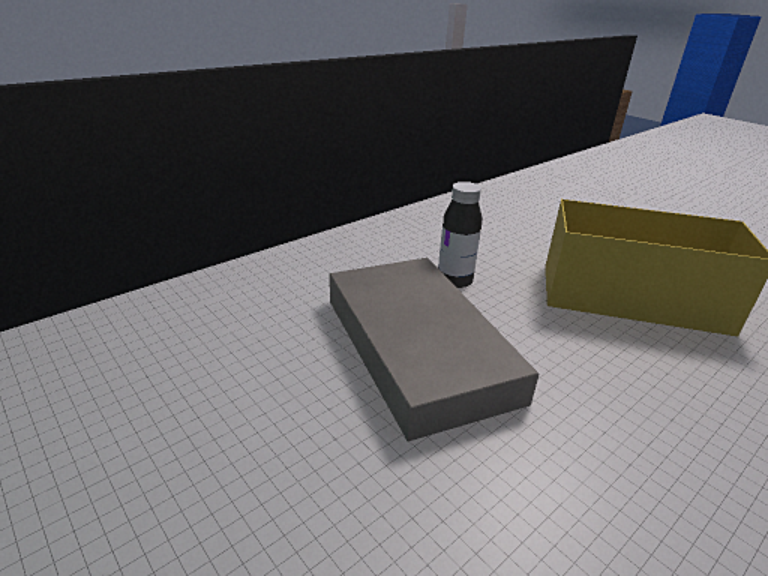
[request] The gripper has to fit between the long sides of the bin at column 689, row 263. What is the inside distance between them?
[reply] around 3.5 inches
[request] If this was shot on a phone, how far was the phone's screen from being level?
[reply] around 58°
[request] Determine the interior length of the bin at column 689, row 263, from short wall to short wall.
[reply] around 7.4 inches
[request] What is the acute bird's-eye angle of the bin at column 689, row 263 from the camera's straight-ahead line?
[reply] around 78°
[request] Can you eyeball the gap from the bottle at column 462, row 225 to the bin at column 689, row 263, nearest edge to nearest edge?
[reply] around 3.3 inches
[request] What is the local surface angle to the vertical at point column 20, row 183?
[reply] around 0°
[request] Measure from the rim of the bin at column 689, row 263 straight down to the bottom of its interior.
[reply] around 3.5 inches
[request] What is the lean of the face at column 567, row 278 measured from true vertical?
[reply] around 0°
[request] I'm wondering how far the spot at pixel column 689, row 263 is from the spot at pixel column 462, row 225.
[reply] around 8.8 inches
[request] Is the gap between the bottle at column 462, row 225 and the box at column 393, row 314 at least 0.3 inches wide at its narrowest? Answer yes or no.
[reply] yes
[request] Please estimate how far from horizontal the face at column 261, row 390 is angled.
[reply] around 0°
